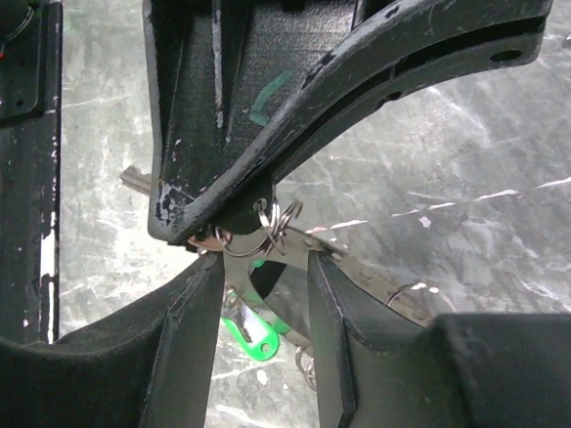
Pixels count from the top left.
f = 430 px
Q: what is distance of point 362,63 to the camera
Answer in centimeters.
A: 10.1
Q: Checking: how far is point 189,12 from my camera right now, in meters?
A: 0.124
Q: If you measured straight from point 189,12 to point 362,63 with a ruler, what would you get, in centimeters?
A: 5.7
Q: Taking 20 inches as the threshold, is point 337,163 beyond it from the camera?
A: nope
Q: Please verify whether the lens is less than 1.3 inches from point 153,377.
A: nope
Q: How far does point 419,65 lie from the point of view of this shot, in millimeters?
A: 111
